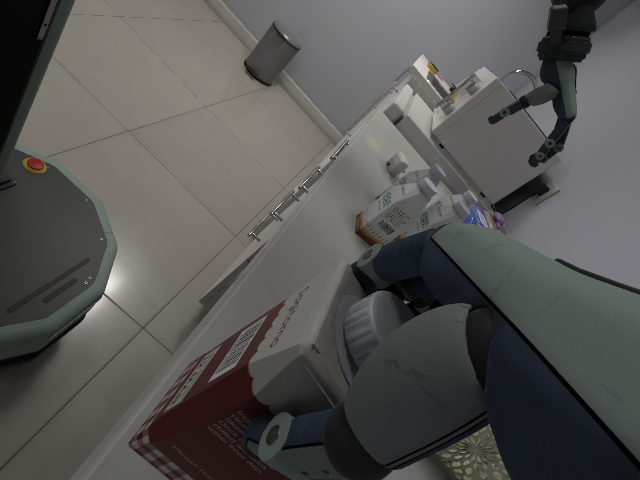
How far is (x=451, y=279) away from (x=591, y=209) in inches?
47.78

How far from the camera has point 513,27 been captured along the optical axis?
241.5 centimetres

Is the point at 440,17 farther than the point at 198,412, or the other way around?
the point at 440,17

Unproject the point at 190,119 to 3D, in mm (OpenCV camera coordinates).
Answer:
(-644, -599, 1886)

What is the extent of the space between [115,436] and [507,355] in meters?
0.259

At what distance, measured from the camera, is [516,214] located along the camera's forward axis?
52.84 inches

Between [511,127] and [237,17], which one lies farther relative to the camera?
[237,17]

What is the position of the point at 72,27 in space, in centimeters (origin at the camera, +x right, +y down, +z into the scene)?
(-107.6, -92.4, 165.0)

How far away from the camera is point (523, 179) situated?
52.10 inches

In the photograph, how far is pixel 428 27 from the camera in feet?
8.328

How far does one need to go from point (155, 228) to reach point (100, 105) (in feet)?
1.923

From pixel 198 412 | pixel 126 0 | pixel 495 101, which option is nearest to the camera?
pixel 198 412

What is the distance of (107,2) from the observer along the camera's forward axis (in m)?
1.941

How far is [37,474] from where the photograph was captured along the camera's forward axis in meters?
0.800

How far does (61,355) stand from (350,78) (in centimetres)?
254.5

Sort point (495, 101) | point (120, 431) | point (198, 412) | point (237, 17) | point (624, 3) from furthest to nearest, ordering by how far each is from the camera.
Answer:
point (237, 17) > point (624, 3) > point (495, 101) > point (120, 431) > point (198, 412)

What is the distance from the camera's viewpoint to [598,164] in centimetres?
120.4

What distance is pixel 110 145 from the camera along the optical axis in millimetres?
1434

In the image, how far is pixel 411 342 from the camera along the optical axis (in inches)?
3.12

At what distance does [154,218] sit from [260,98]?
1504mm

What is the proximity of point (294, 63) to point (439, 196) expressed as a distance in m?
2.162

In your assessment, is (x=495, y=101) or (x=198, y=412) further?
(x=495, y=101)

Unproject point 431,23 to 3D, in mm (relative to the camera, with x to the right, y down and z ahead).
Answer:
(742, -1440, 2523)
